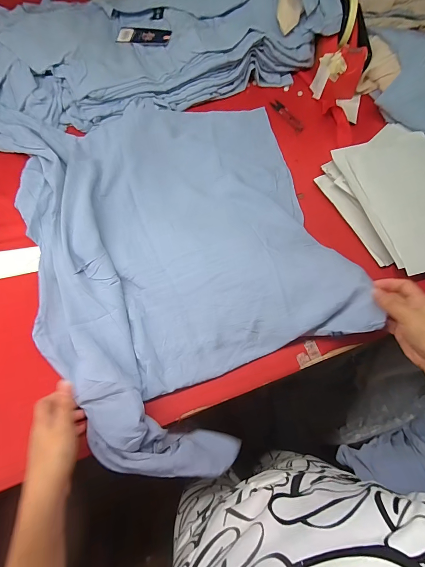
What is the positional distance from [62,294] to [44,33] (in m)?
0.553

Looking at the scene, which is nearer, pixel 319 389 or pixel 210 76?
pixel 210 76

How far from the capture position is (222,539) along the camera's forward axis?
0.850ft

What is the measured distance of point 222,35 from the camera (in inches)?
23.11

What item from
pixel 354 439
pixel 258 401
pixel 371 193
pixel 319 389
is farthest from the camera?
pixel 258 401

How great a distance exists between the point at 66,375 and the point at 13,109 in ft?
1.818

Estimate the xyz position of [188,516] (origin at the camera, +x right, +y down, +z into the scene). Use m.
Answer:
(-0.040, 0.396, 0.485)

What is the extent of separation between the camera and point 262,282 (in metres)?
0.442

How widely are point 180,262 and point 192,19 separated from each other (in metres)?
0.538

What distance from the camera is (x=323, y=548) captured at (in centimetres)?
19.7

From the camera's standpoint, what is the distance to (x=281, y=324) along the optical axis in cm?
43.7

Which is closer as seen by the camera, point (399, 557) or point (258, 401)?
point (399, 557)

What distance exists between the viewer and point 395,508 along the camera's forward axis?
20.6 cm

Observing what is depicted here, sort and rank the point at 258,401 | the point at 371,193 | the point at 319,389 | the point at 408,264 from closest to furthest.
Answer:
the point at 408,264
the point at 371,193
the point at 319,389
the point at 258,401

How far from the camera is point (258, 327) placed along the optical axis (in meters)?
0.439

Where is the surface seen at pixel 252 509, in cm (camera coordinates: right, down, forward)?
(3.9, 21.8, 27.4)

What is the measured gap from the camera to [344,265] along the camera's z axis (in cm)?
45.1

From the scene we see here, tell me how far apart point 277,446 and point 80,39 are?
1.315m

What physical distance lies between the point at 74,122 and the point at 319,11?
546mm

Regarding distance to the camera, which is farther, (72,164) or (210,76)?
(210,76)

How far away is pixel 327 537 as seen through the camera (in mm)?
204

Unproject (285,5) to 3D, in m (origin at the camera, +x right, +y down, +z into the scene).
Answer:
(0.148, -0.563, 0.577)

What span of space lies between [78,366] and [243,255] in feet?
0.999
